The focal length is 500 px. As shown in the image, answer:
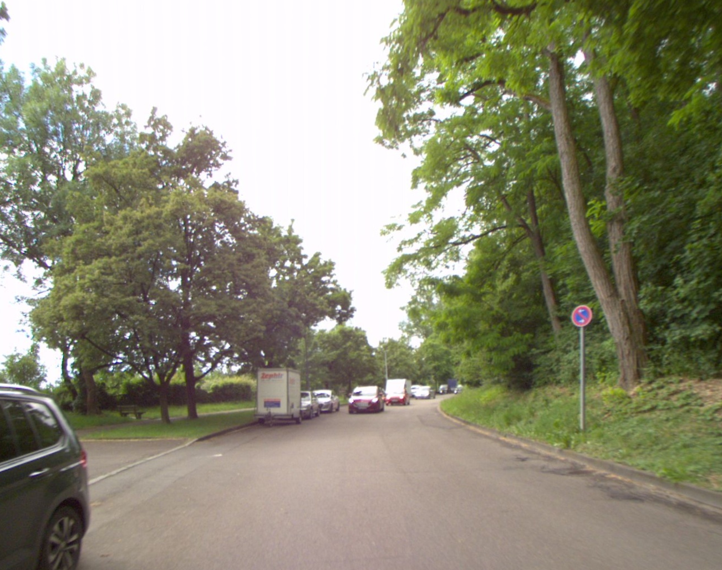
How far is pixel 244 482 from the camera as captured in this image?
837 cm

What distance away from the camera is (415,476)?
8.34 m

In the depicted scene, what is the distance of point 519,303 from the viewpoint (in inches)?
807

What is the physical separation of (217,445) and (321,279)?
20231 mm

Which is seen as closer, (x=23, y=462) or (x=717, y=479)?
(x=23, y=462)

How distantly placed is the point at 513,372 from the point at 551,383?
3045mm

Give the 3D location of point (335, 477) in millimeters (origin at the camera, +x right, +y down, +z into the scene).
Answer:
(-451, 3330, 8336)

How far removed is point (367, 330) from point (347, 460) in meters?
38.6

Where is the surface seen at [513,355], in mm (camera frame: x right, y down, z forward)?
(5670, 2773, 19638)

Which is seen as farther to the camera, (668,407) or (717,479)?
(668,407)

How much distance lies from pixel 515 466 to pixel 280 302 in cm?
1442

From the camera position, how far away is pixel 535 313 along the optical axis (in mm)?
20851

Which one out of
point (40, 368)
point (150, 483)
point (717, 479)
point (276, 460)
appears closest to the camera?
point (717, 479)

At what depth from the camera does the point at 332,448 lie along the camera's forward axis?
12039 millimetres

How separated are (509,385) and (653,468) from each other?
55.2 feet

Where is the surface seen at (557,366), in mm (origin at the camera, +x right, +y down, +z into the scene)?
(6522, 2838, 17561)

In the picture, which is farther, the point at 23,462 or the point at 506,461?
the point at 506,461

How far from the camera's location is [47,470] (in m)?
3.59

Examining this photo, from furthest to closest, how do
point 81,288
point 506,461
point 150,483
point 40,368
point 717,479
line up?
point 40,368, point 81,288, point 506,461, point 150,483, point 717,479

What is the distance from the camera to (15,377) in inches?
1275

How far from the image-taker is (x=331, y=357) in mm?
44589

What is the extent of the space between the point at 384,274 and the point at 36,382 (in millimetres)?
27633

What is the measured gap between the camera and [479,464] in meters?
9.66
